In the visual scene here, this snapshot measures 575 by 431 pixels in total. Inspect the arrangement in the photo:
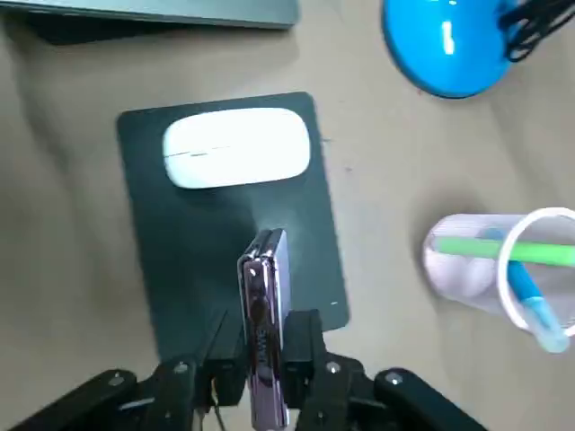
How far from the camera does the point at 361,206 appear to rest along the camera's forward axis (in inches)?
12.19

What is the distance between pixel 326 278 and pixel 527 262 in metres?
0.167

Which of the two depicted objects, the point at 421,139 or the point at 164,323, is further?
the point at 421,139

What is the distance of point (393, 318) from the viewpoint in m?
0.315

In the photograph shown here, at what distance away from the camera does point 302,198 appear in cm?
29.8

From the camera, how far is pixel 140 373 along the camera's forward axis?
0.896 ft

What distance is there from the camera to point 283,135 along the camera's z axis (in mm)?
272

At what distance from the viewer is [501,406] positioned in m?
0.337

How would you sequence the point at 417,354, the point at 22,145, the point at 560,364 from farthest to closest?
the point at 560,364 > the point at 417,354 > the point at 22,145

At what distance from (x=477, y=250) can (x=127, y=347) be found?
0.914 ft

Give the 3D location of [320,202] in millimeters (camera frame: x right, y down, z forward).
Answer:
(26, -14, 301)

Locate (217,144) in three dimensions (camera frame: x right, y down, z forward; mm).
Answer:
(-54, -56, 261)

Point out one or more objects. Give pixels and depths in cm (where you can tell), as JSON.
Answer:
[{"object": "lilac phone", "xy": [262, 301]}, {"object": "blue desk lamp", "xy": [448, 45], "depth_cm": 31.8}, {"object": "white mouse", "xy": [236, 148], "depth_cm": 26.3}]

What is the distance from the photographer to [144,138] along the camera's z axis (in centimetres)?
27.4

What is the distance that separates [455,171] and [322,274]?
0.528 ft

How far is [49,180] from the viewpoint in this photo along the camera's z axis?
261 mm

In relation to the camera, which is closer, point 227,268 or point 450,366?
point 227,268

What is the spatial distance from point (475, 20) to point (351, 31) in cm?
11.6
